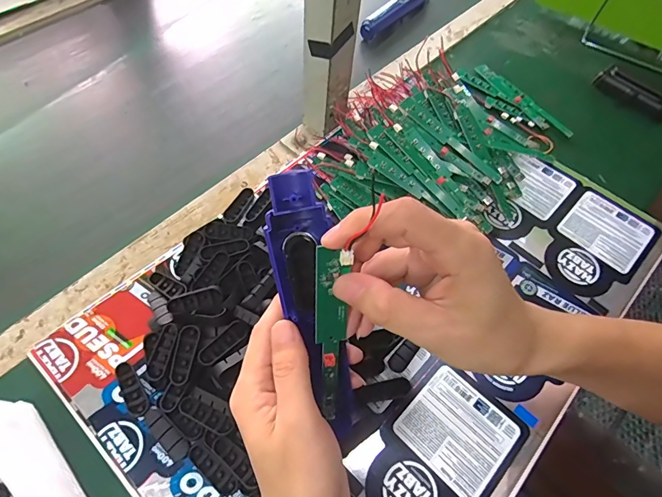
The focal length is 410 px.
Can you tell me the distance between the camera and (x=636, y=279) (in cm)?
43.4

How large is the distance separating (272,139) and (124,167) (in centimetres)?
18.7

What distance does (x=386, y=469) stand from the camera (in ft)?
1.095

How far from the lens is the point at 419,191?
1.427ft

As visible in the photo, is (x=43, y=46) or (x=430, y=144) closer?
(x=430, y=144)

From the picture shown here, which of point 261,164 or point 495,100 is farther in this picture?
point 495,100

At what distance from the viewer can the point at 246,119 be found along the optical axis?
0.558 metres

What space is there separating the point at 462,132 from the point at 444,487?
0.359m

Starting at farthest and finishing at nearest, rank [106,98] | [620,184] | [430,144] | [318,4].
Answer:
1. [620,184]
2. [106,98]
3. [430,144]
4. [318,4]

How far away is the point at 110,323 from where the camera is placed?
377 mm

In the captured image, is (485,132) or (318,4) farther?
(485,132)

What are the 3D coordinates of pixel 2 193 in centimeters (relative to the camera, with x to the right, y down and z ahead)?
(-37.7, -6.3, 46.6)

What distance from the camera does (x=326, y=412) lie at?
28.2 centimetres

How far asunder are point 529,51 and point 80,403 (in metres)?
0.763

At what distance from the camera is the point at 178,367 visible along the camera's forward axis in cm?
33.9

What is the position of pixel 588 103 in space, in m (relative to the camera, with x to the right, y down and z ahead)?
(0.393, -0.222, 0.620)

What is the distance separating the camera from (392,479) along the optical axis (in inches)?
12.99

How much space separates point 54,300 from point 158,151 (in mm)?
219

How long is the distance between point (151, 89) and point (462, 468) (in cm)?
58.6

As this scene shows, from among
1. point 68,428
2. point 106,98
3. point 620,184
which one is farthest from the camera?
point 620,184

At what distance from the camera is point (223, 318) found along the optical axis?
361mm

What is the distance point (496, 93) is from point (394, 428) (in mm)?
483

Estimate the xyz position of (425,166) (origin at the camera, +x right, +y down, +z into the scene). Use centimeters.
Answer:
(10.3, -8.9, 44.1)
